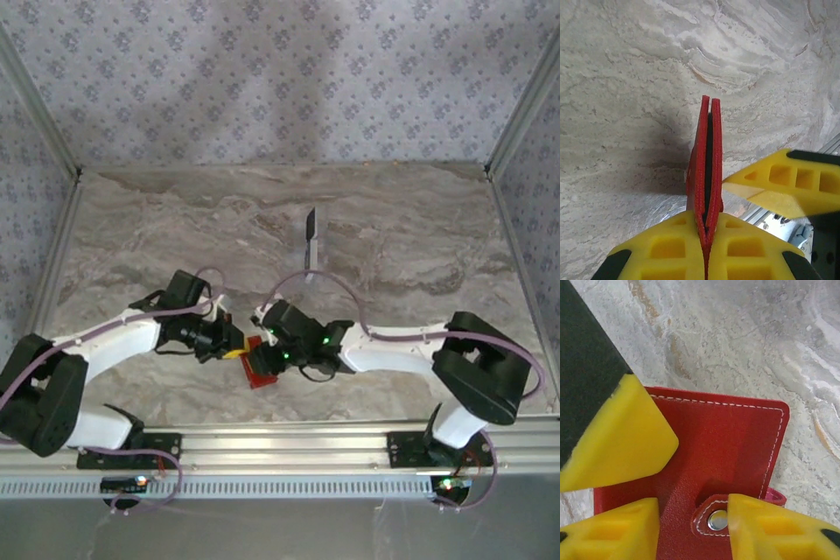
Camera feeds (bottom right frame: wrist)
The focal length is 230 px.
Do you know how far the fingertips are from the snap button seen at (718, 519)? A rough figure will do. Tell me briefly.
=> 1 cm, roughly.
